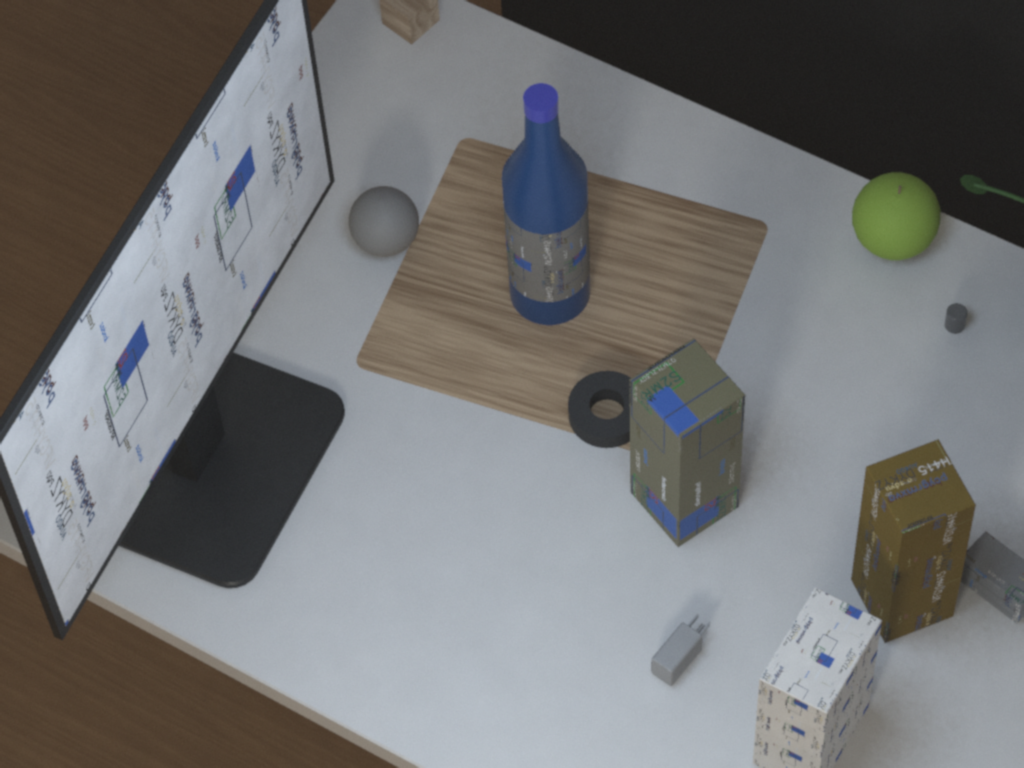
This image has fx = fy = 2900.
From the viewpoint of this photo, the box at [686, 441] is 8.0 ft away.
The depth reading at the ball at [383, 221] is 8.9 ft.
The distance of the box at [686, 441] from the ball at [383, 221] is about 1.4 ft.
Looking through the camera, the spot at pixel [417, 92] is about 9.4 ft away.
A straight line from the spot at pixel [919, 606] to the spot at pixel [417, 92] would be 2.5 ft long.
